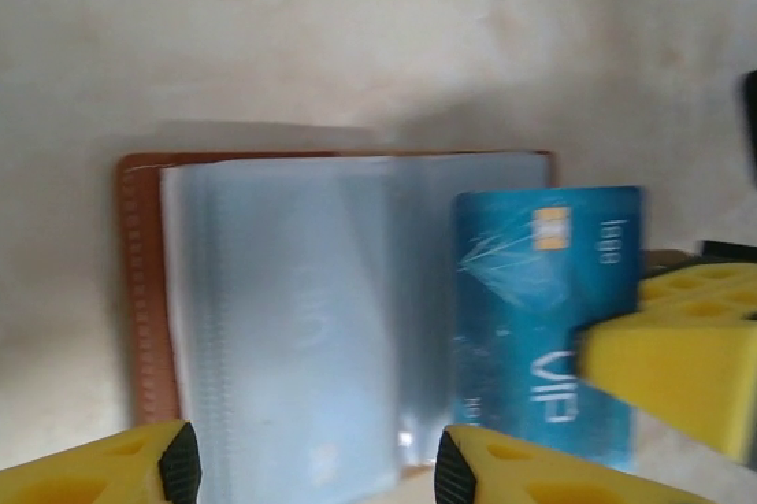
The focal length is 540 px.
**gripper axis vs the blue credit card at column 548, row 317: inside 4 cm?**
No.

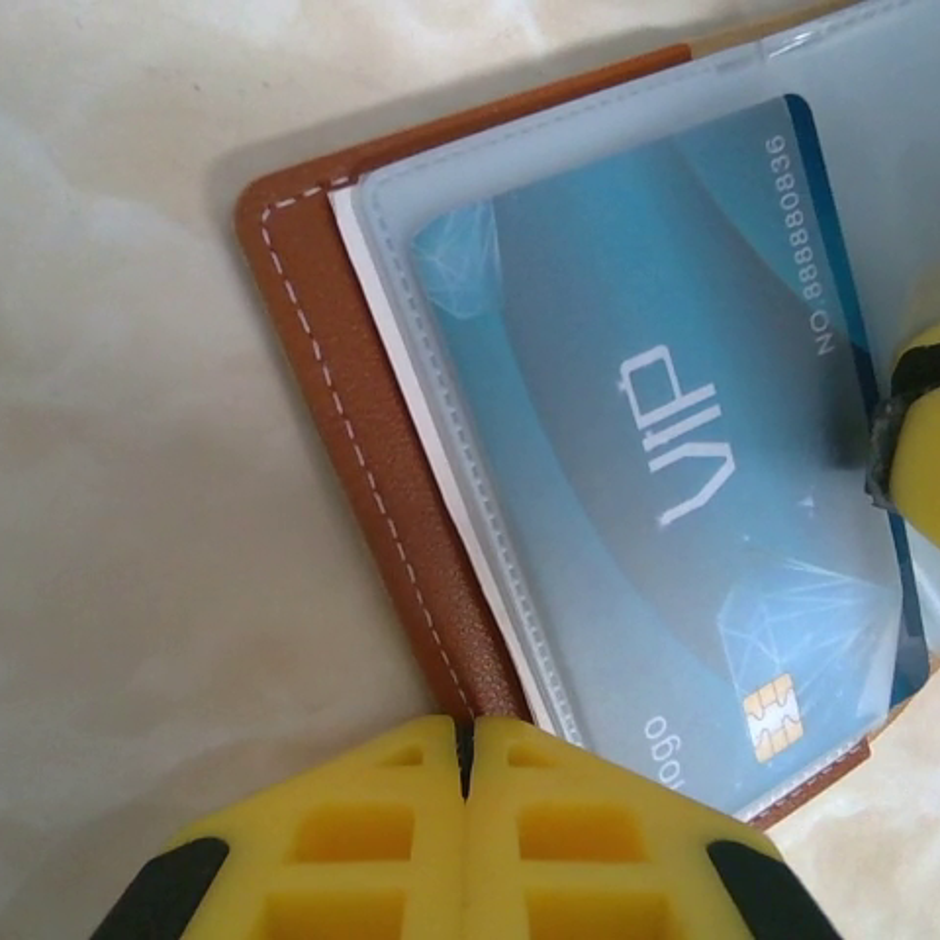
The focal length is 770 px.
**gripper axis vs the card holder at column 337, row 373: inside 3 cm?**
No.

